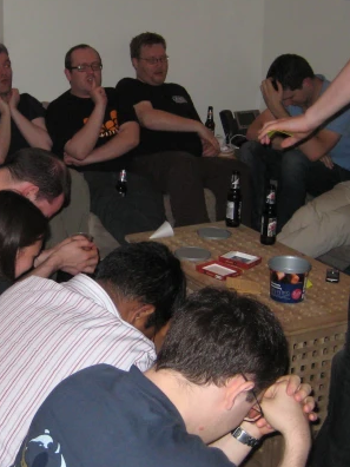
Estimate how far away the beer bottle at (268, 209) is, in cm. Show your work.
Opposite edges: (271, 180), (268, 245)
Physical span ≈ 25.2 cm
Span in pixels = √((271 - 268)² + (245 - 180)²) = 65 px
Focal length ≈ 830 px
Depth = focal length × physical span / span in pixels = 830 × 25.2 / 65 = 321.8 cm
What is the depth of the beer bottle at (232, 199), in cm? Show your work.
Opposite edges: (236, 172), (231, 227)
Physical span ≈ 22.9 cm
Span in pixels = √((236 - 231)² + (227 - 172)²) = 55 px
Depth = focal length × physical span / span in pixels = 830 × 22.9 / 55 = 345.6 cm
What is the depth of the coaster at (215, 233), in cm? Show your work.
Opposite edges: (196, 233), (230, 233)
Physical span ≈ 13.7 cm
Span in pixels = 230 - 196 = 34 px
Depth = focal length × physical span / span in pixels = 830 × 13.7 / 34 = 334.4 cm
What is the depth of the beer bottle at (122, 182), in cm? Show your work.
Opposite edges: (122, 168), (122, 197)
Physical span ≈ 14.4 cm
Span in pixels = 197 - 168 = 29 px
Depth = focal length × physical span / span in pixels = 830 × 14.4 / 29 = 412.1 cm
